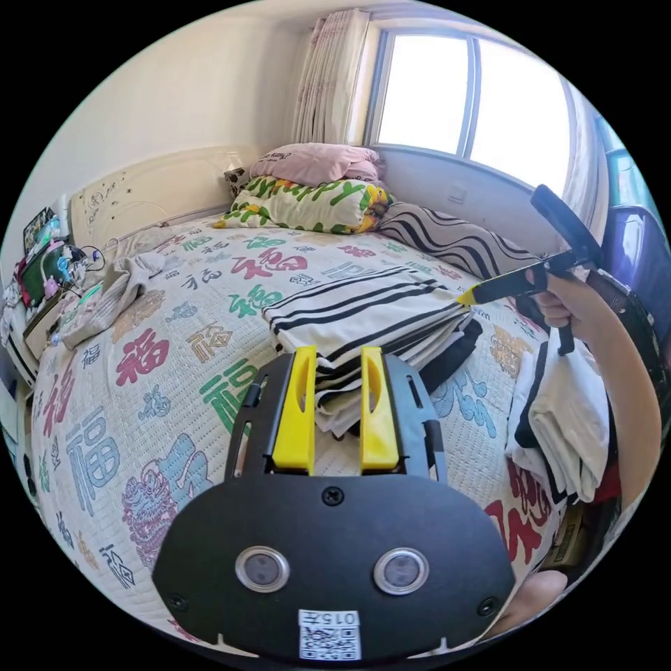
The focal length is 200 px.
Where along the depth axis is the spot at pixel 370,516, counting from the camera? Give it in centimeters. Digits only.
3.9

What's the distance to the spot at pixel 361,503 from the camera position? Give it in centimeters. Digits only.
4.3

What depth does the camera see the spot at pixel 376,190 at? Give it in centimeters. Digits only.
78.6

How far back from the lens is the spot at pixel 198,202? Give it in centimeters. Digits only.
107.4

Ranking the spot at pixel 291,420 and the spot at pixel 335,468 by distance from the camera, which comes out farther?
spot at pixel 335,468

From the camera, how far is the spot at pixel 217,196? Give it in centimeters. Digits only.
115.7

